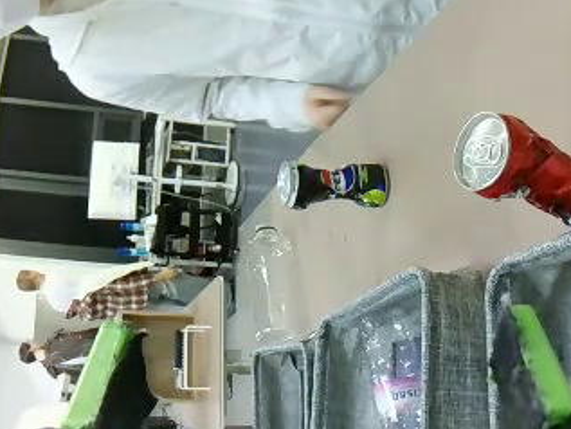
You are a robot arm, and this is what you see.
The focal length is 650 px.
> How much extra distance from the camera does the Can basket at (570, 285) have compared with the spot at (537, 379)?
It's 12.8 in deeper.
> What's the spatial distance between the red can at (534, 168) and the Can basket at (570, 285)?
Just about 4.1 in.
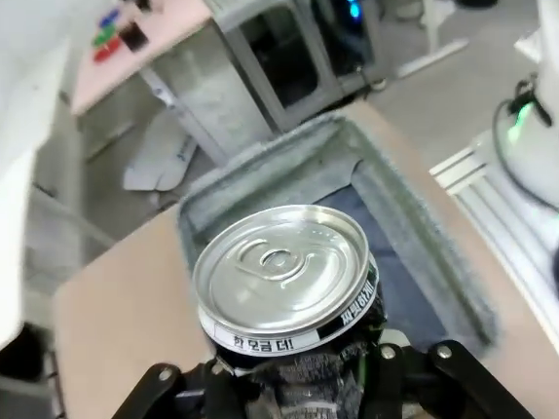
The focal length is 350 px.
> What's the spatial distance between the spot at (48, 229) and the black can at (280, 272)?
Just about 75.7 in.
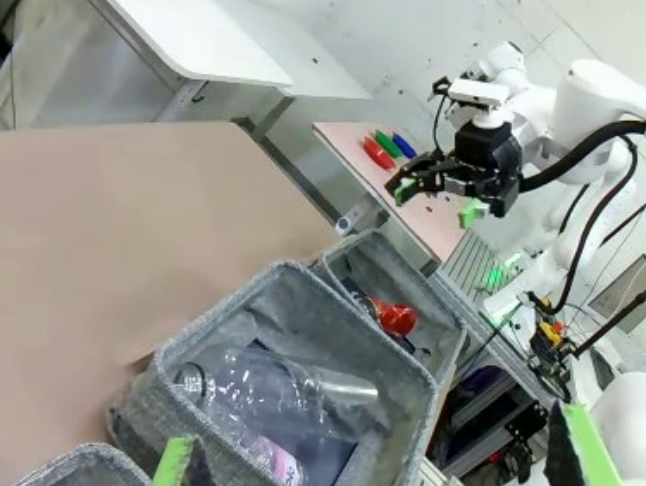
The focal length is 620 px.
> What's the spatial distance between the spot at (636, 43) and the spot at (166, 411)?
Just about 127.1 in.
